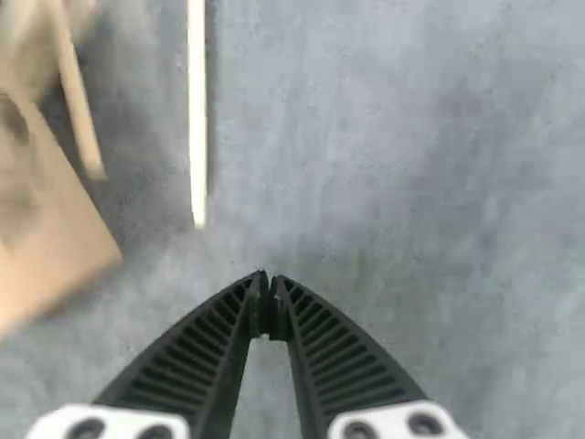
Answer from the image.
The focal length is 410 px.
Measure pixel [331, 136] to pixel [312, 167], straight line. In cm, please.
1.5 cm.
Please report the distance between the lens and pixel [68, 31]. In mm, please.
159 mm.
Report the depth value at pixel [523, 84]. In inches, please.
7.0 in.
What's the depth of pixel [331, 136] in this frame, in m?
0.166 m.
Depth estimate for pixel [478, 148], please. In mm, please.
171 mm.
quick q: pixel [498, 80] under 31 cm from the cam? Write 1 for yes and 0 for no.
1
